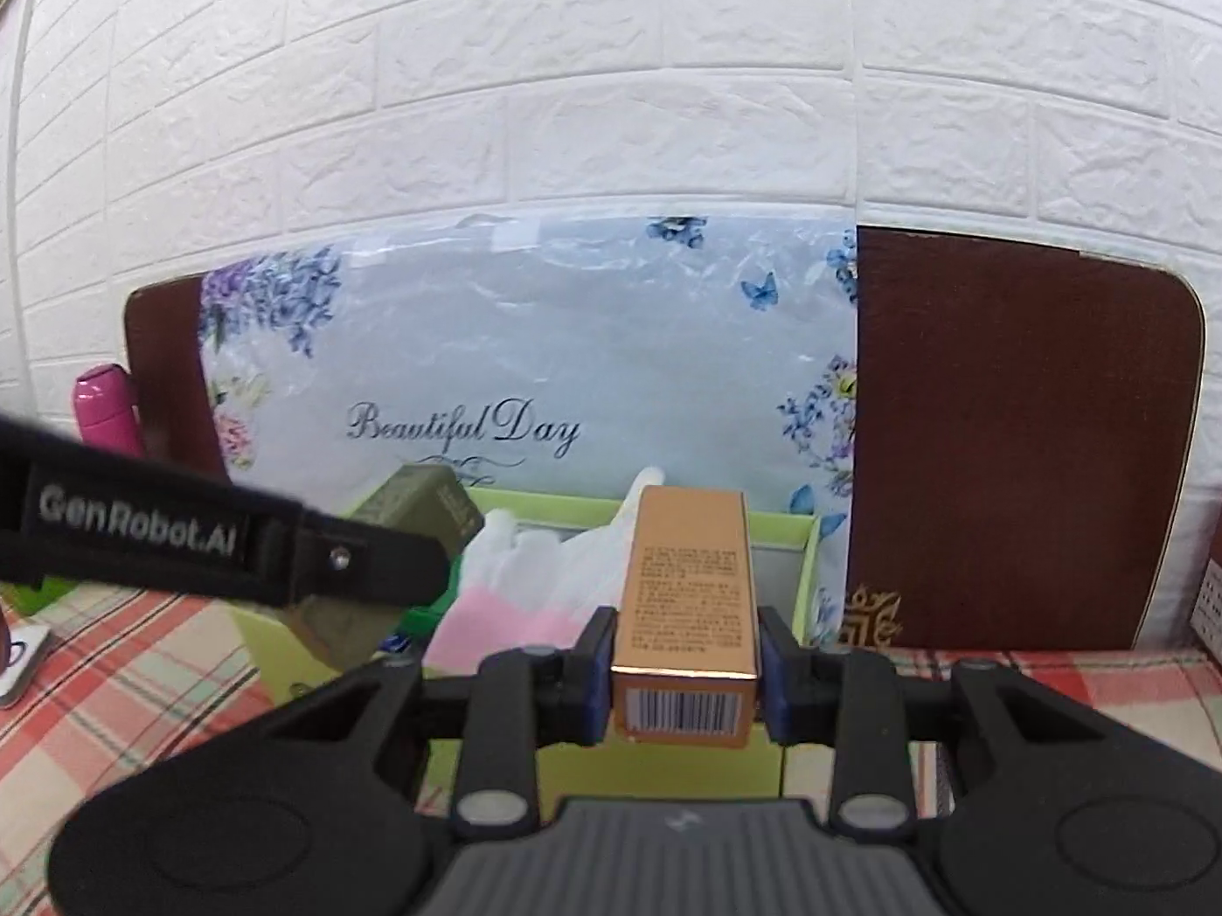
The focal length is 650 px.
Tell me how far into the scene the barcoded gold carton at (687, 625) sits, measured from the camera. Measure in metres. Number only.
0.129

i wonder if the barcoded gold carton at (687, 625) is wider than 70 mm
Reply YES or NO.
NO

